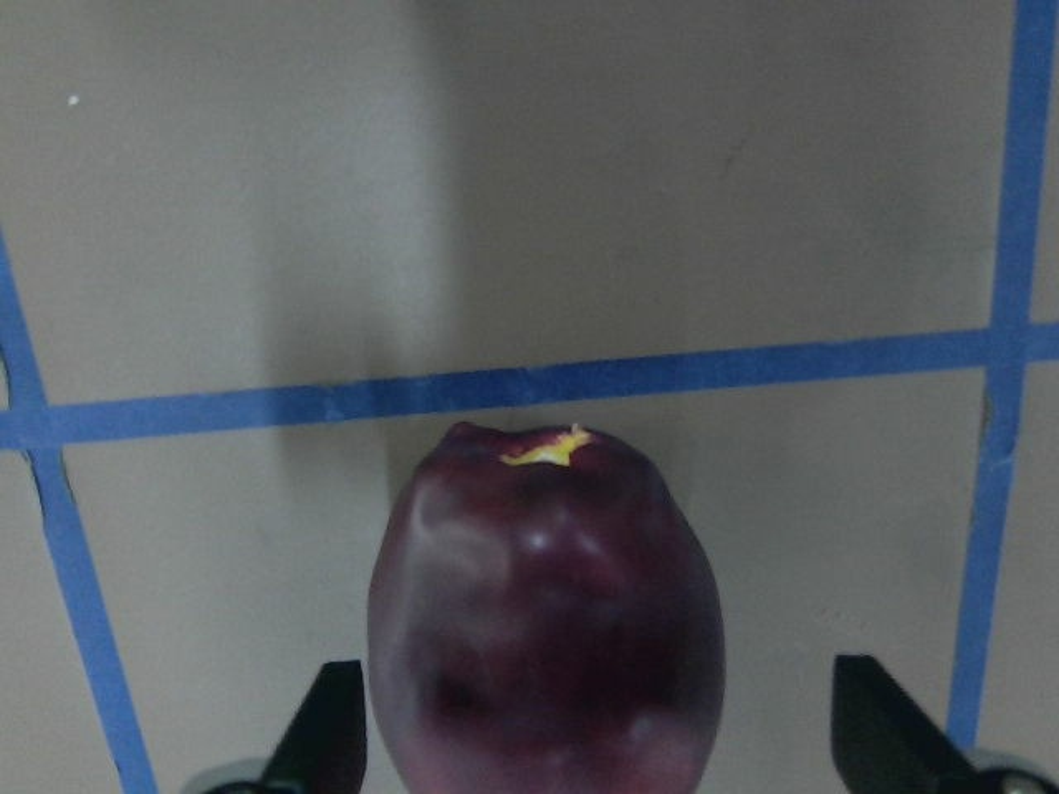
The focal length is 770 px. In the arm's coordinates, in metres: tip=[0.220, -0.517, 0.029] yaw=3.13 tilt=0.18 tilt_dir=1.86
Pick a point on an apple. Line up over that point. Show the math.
Apple: at (546, 637)
Spot straight below the gripper: (593, 674)
Gap right in the image ≈ -0.010 m
Gap up in the image ≈ 0.014 m
Image right, in the arm's axes = (cos(yaw), sin(yaw)) = (cos(3.13), sin(3.13)) = (-1.000, 0.012)
Image up, in the arm's axes = (-sin(yaw), cos(yaw)) = (-0.012, -1.000)
Move = gap right * image right + gap up * image up = -0.010 * (-1.000, 0.012) + 0.014 * (-0.012, -1.000) = (0.010, -0.014) m
Goal = tip + move = (0.220, -0.517) + (0.010, -0.014) = (0.230, -0.531) m
Distance to move = sqrt(0.010^2 + (-0.014)^2) = 0.017 m
Lined up before moving (within 0.02 m)? 0.017 < 0.02, so yes
